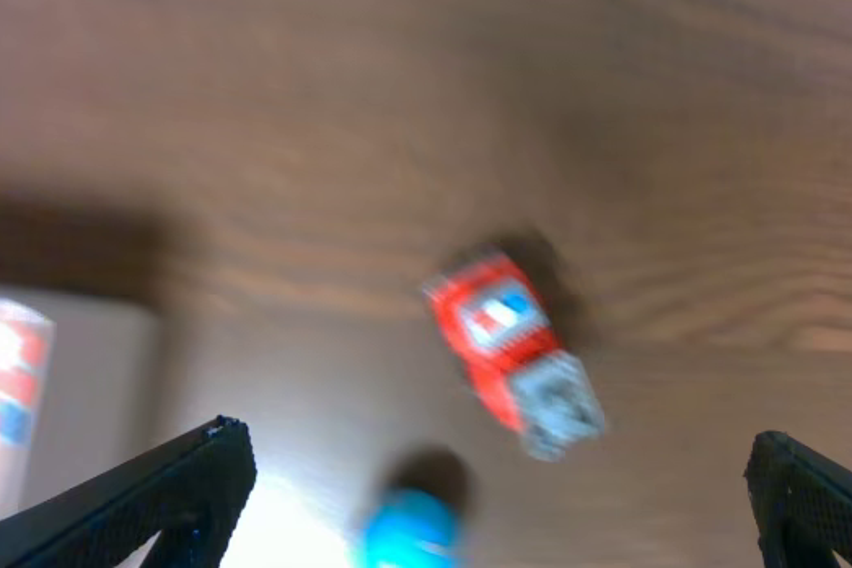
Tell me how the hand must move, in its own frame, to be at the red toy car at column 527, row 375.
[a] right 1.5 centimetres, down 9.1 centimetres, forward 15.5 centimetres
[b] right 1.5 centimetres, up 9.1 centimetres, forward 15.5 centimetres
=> a
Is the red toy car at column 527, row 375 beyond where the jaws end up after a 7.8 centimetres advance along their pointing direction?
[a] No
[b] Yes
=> b
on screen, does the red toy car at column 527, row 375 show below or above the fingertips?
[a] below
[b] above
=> b
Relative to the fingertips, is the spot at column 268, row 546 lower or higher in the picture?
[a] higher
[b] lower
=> b
